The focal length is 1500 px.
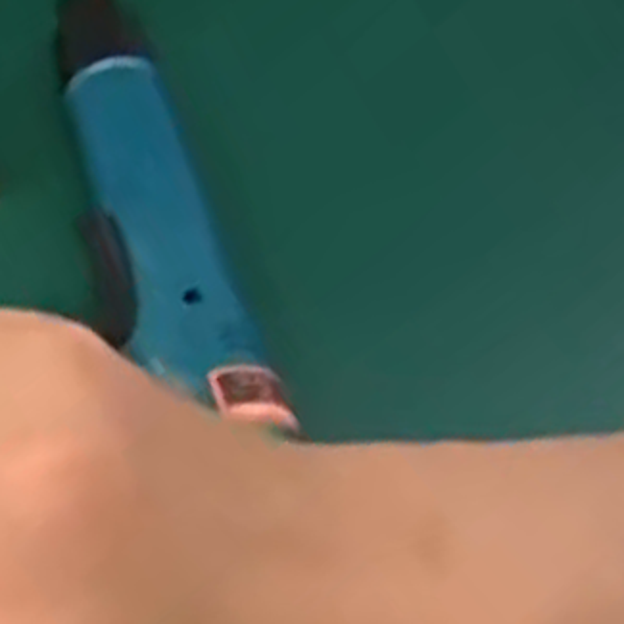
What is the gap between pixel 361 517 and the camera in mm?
284

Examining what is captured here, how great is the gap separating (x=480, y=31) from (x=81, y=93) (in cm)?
25.8

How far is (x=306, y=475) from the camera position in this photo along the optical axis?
0.284 metres

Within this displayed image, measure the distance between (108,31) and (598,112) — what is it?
0.805 feet

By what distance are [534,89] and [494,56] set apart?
0.077 feet

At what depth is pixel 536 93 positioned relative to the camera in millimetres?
667

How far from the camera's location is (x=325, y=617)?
0.874ft

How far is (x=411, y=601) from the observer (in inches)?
10.81

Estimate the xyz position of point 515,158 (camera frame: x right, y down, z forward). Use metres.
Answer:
(0.096, -0.073, 0.710)

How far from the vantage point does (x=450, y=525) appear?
0.290 metres

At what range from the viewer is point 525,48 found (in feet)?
2.135

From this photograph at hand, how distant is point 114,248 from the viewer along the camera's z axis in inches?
16.43

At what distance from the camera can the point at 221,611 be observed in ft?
0.822

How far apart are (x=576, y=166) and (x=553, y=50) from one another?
0.213 ft

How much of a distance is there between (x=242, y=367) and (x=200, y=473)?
130 millimetres

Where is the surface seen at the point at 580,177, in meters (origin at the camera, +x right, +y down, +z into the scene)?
(0.122, -0.061, 0.686)

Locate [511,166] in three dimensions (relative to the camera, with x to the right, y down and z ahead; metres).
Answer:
(0.095, -0.070, 0.716)
